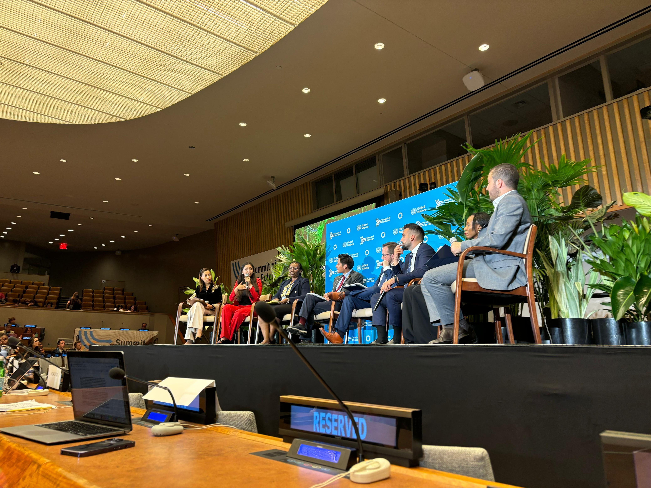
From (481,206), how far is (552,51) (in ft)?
10.9

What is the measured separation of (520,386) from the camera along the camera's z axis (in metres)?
1.41

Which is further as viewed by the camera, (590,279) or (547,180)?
(547,180)

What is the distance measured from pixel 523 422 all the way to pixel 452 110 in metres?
5.73

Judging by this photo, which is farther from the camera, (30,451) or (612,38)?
(612,38)

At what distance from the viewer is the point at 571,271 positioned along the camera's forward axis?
216 centimetres

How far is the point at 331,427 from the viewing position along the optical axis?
41.8 inches

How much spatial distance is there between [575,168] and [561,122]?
312 cm

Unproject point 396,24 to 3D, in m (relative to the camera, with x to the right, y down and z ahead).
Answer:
(0.75, -2.33, 4.75)

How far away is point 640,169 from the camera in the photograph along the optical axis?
187 inches

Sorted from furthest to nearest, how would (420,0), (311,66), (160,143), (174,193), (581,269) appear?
1. (174,193)
2. (160,143)
3. (311,66)
4. (420,0)
5. (581,269)

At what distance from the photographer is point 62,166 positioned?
8.49 meters

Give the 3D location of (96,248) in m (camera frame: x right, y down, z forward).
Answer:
(-8.90, 0.18, 17.41)

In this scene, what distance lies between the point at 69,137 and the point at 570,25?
727 centimetres

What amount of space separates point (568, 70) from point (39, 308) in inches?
509

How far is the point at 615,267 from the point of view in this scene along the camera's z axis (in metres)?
1.79

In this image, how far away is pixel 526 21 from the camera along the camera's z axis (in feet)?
15.5

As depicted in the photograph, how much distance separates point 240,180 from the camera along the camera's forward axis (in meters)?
9.02

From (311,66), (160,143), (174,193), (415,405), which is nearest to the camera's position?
(415,405)

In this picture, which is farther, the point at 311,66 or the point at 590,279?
the point at 311,66

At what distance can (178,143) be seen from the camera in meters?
7.43

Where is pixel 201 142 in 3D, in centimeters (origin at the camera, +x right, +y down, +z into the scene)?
(-204, -168, 738)

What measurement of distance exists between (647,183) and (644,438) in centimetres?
507
